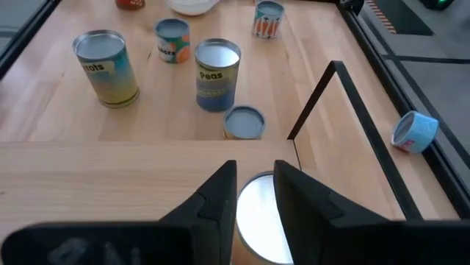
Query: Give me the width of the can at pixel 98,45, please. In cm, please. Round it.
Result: Maybe 6cm.
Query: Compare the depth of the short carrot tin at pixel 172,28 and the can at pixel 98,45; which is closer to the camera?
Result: It's the can.
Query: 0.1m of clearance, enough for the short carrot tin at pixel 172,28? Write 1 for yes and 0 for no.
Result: 1
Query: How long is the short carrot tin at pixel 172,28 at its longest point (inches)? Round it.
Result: 3in, roughly.
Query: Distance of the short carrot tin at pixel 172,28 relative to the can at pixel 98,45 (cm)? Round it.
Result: Around 15cm.
